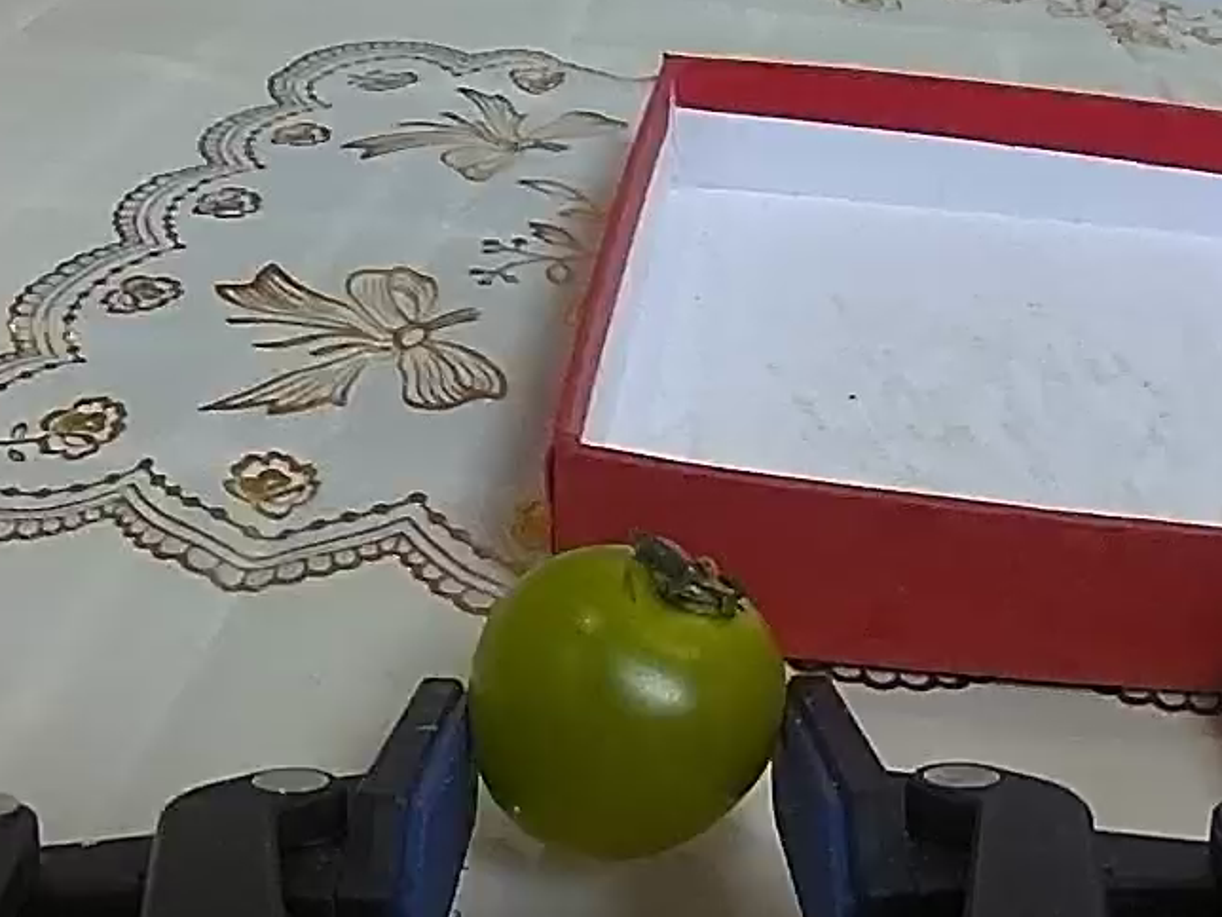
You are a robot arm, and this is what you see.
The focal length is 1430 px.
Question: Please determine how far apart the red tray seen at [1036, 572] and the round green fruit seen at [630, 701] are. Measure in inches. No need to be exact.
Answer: 3in

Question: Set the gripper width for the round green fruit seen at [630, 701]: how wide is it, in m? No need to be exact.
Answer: 0.03m

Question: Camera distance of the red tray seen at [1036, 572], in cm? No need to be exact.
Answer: 20cm

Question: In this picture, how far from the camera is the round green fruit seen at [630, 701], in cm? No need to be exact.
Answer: 14cm

